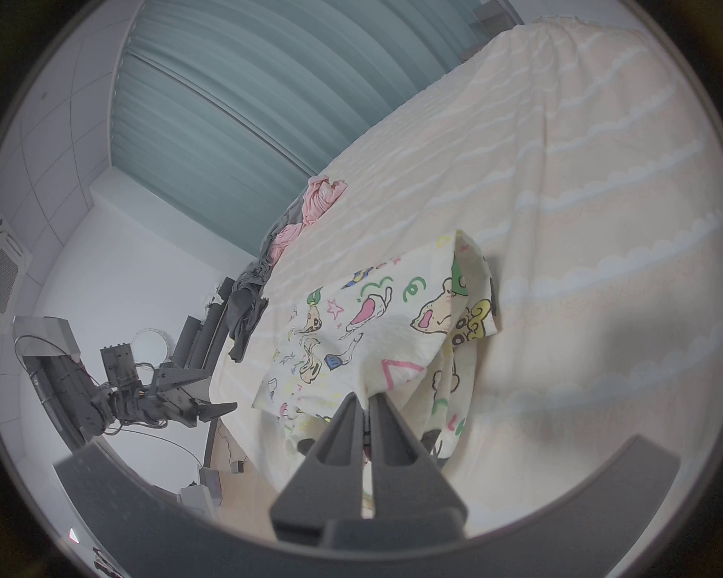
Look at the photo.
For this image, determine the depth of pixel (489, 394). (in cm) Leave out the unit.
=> 10.5
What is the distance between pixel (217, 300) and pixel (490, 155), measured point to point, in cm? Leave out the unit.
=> 270.3
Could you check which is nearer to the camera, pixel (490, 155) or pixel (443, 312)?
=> pixel (443, 312)
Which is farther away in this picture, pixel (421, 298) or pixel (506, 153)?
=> pixel (506, 153)
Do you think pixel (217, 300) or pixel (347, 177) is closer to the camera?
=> pixel (347, 177)
